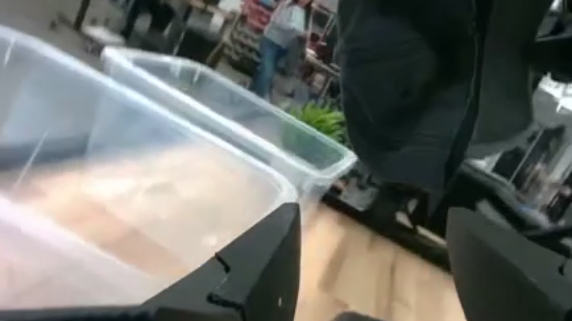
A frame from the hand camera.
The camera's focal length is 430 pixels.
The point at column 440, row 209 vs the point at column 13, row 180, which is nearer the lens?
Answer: The closer one is the point at column 13, row 180.
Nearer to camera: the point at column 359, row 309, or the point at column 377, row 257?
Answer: The point at column 359, row 309, it seems.
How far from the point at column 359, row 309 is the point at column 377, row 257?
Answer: I'd say 0.156 m.
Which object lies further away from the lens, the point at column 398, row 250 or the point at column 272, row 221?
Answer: The point at column 398, row 250 is further away.
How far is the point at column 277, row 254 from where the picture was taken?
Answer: Depth: 0.078 m.
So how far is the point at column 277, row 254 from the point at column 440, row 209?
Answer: Just about 0.992 m.
